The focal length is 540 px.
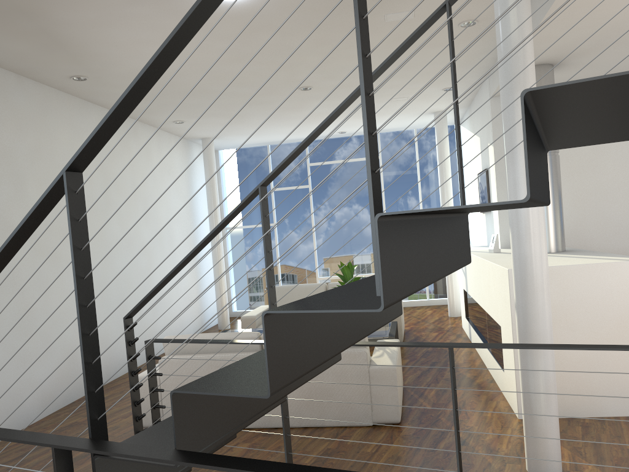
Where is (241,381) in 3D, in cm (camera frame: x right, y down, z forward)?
(-16, 28, 118)

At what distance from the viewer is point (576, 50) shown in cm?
364

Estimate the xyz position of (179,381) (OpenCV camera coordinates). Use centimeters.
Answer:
(-82, 79, 330)

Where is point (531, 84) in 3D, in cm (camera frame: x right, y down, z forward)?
(91, -70, 230)

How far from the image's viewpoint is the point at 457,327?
574 centimetres

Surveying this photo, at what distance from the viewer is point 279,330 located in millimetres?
1099

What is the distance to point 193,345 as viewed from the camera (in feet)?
11.0

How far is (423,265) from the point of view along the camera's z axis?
1.21m

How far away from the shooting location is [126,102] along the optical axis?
118cm

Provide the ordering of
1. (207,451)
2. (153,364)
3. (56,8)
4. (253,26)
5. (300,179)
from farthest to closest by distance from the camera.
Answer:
(300,179) → (253,26) → (56,8) → (153,364) → (207,451)

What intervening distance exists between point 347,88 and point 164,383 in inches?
120

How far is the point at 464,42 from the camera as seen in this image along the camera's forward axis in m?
3.92

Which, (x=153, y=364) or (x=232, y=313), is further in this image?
(x=232, y=313)

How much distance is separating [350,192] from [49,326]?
4.57m

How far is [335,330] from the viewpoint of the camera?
1.36 metres

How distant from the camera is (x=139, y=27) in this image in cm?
317

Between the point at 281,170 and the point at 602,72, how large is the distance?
136 inches

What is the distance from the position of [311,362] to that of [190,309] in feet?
18.0

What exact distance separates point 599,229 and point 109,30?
13.2ft

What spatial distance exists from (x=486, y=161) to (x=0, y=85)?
415 centimetres

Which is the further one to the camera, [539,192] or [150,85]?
[150,85]

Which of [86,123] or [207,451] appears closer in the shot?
[207,451]

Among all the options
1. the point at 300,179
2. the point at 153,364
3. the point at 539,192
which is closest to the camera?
the point at 539,192
